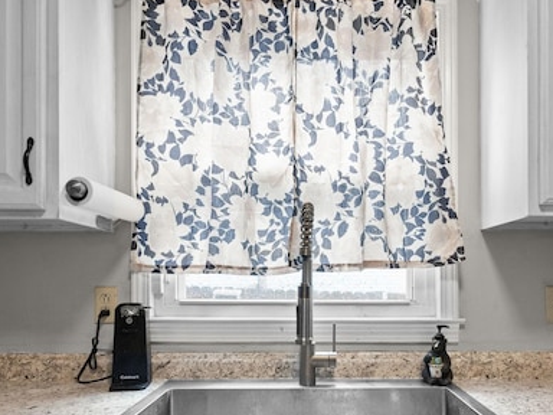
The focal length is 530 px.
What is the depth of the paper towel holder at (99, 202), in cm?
130.3
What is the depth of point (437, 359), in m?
1.53
